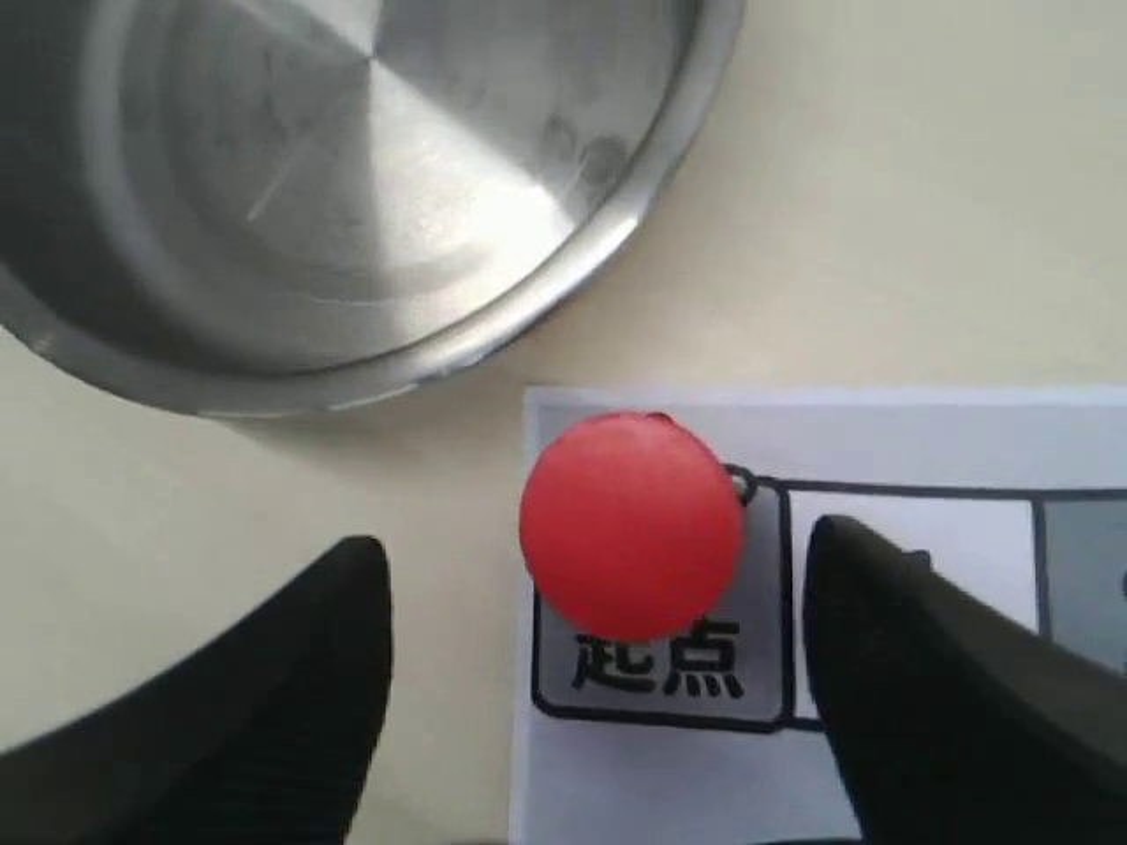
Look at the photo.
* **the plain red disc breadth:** 3.4 cm.
